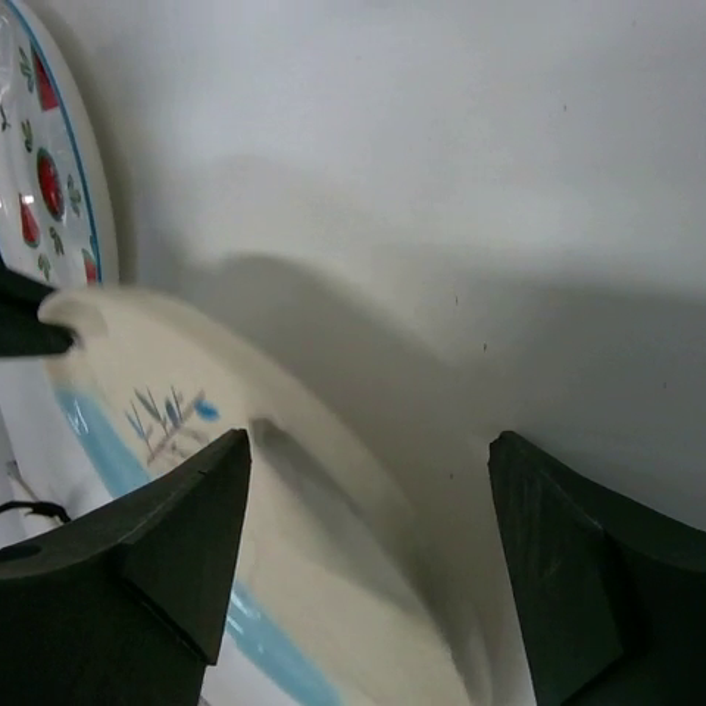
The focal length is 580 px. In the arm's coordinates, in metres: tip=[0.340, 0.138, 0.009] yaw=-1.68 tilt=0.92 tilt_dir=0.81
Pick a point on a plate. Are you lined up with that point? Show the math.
Plate: at (40, 172)
Spot straight below the gripper: (420, 421)
Offset right in the image ≈ -0.284 m
Offset up in the image ≈ 0.059 m
Image right, in the arm's axes = (cos(yaw), sin(yaw)) = (cos(-1.68), sin(-1.68)) = (-0.109, -0.994)
Image up, in the arm's axes = (-sin(yaw), cos(yaw)) = (0.994, -0.109)
Move = offset right × image right + offset up × image up = -0.284 × (-0.109, -0.994) + 0.059 × (0.994, -0.109) = (0.090, 0.276) m
New position = tip + move = (0.340, 0.138) + (0.090, 0.276) = (0.430, 0.414) m
Distance to move = √(0.090² + 0.276²) = 0.290 m
Lined up (within 0.02 m)? 0.290 ≥ 0.02, so no
